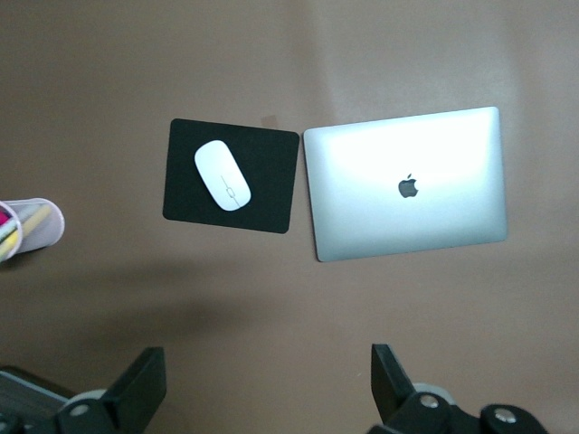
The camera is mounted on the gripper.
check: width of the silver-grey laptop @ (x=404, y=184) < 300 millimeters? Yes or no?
yes
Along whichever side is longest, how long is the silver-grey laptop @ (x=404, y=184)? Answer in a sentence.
It measures roughly 300 millimeters.
